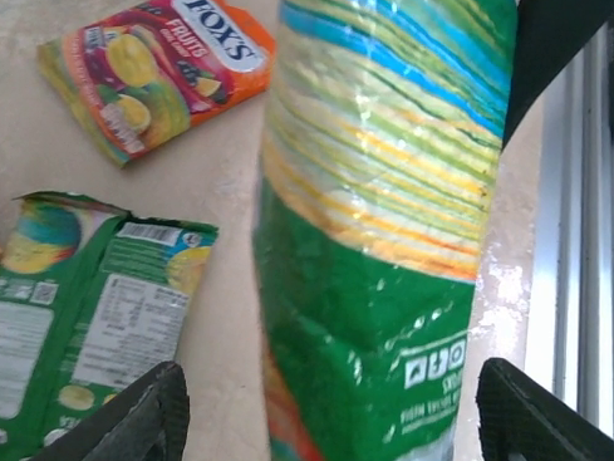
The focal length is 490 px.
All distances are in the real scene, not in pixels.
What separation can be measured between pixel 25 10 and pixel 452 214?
0.471m

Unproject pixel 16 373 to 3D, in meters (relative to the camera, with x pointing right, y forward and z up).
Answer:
(-0.156, 0.270, -0.077)

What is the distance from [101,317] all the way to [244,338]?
0.084 m

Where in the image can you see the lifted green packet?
(381,230)

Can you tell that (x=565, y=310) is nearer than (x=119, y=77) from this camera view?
Yes

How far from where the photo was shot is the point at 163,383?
0.281 ft

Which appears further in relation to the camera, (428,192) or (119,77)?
(119,77)

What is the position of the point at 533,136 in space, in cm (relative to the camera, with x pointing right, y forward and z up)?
(18.6, 39.1, 7.7)

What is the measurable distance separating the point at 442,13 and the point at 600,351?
1.072 ft

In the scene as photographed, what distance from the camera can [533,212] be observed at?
36.0 cm

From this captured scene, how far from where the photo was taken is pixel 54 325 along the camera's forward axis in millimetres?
279

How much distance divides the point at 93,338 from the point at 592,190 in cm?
36.6

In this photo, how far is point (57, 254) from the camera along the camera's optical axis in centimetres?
29.5

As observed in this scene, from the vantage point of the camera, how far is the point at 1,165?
0.353m

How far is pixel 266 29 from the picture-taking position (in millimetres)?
424

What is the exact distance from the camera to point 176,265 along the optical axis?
0.300m

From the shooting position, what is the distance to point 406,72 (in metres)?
0.066

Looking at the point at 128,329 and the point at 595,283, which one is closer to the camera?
the point at 128,329
